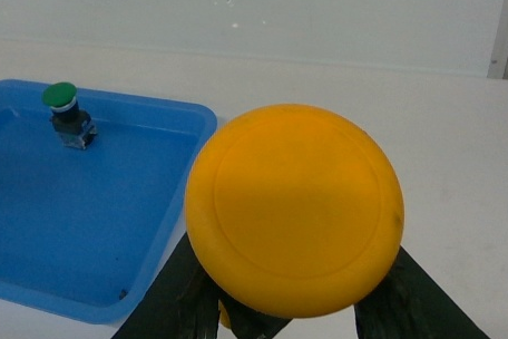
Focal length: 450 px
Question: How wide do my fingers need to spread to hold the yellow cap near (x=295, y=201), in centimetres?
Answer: Roughly 3.6 centimetres

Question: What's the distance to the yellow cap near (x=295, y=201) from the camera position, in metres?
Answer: Roughly 0.072 metres

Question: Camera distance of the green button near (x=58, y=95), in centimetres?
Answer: Roughly 47.8 centimetres

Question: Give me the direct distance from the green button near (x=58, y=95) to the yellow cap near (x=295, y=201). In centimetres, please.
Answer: Roughly 45.7 centimetres

